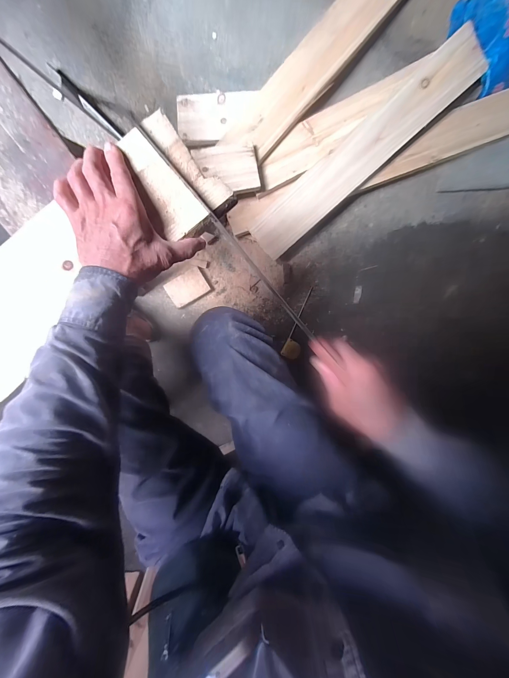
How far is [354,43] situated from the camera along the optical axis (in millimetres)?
689

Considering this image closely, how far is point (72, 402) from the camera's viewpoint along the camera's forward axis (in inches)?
9.49

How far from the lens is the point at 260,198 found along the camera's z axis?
2.455 ft

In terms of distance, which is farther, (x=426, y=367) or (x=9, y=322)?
(x=426, y=367)

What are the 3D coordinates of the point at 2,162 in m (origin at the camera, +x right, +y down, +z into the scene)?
(-0.316, -0.221, 0.326)

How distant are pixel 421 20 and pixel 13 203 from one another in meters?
1.146

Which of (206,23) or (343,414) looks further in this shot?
(206,23)

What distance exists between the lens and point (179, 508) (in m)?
0.382

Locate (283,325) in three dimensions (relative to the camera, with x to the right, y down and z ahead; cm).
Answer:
(9.4, -4.4, 83.4)

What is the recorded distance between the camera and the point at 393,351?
85.5cm

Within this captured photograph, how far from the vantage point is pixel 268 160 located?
0.723 metres

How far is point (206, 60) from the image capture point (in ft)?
2.424

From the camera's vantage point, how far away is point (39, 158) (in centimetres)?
32.6

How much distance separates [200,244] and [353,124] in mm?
676

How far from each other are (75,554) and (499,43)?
54.18 inches

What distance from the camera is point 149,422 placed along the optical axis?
38.8 cm

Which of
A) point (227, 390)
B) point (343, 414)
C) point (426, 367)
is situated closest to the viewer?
point (343, 414)

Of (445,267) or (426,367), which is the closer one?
(445,267)

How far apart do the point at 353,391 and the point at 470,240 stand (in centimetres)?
83.1

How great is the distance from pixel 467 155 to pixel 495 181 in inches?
4.61

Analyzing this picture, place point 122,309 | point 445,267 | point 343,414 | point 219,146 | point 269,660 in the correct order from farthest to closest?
point 445,267
point 219,146
point 343,414
point 122,309
point 269,660

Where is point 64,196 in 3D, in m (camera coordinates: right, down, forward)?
(-0.214, -0.161, 0.294)

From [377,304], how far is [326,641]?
0.801 metres
